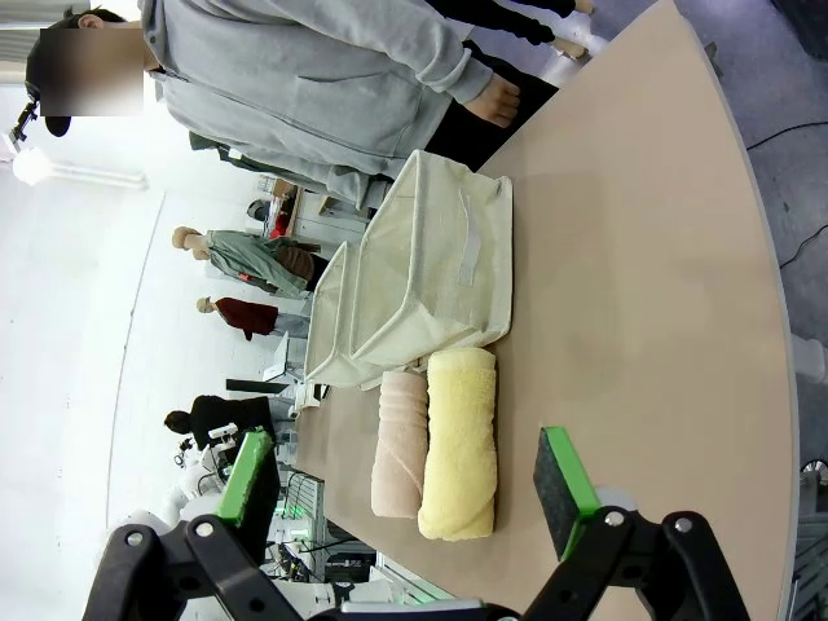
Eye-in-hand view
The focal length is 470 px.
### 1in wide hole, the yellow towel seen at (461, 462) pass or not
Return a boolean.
false

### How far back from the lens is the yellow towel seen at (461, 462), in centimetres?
About 48.0cm.

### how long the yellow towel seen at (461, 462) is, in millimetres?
It's about 210mm long.

